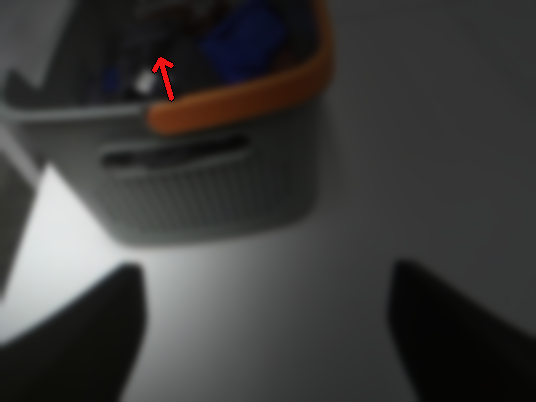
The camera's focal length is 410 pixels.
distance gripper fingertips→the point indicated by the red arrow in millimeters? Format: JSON {"result_mm": 444}
